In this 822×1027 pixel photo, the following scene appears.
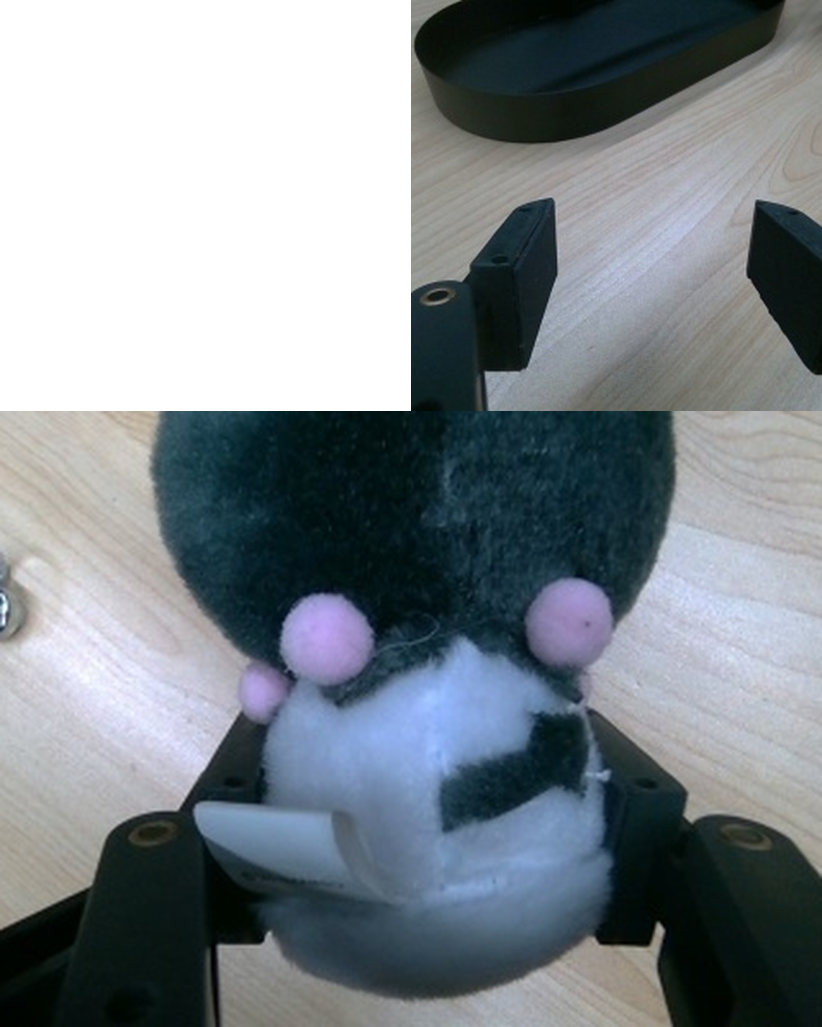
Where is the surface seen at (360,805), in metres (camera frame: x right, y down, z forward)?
(-0.006, 0.011, 0.071)

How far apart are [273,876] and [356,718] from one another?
0.023 metres

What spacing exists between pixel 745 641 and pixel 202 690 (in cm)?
16.6

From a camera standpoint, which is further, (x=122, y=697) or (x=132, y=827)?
(x=122, y=697)

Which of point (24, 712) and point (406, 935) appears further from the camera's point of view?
point (24, 712)

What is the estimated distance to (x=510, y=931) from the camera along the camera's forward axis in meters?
0.071

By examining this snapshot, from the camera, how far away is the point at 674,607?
0.565 ft

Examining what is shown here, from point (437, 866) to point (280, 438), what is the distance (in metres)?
0.055

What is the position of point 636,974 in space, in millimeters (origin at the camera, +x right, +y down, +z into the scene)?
(68, 78, 175)

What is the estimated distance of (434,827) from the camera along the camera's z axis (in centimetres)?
6.8

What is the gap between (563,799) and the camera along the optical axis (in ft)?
0.247

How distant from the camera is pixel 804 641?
173mm

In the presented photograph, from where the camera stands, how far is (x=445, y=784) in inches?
2.70

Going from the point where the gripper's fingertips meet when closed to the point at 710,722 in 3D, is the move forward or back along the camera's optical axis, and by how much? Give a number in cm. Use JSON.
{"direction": "forward", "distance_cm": 6.1}

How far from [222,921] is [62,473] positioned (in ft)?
0.549

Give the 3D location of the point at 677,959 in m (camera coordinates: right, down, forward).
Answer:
(0.033, 0.030, 0.073)

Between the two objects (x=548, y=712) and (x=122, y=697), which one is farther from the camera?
(x=122, y=697)

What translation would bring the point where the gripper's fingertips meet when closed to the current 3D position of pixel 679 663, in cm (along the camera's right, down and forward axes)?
(8.0, -2.3, 6.0)

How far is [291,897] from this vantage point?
72 mm

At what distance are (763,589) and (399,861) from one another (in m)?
0.158

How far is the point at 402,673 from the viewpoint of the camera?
7.0cm

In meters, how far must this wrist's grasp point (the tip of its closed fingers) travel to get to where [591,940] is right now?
0.103

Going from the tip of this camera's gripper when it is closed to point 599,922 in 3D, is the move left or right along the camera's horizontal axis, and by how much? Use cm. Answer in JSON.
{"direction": "right", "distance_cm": 2.7}

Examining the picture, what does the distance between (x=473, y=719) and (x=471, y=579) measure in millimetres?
18

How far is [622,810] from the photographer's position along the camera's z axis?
0.259ft
